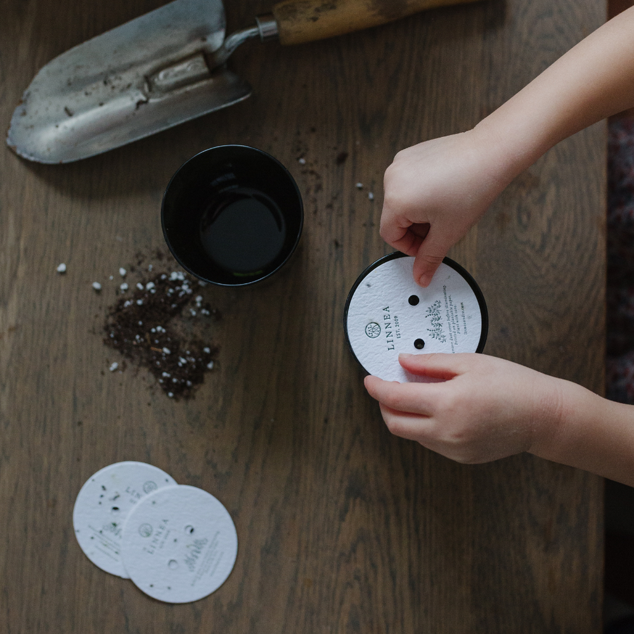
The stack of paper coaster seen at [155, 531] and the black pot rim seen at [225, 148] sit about 263 millimetres from each other.
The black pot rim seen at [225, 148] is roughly 89 millimetres across.
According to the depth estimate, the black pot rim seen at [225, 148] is 453 millimetres from the camera.
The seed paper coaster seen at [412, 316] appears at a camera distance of 443 millimetres.
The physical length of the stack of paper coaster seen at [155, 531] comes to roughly 117 millimetres.
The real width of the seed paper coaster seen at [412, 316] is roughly 89 millimetres.
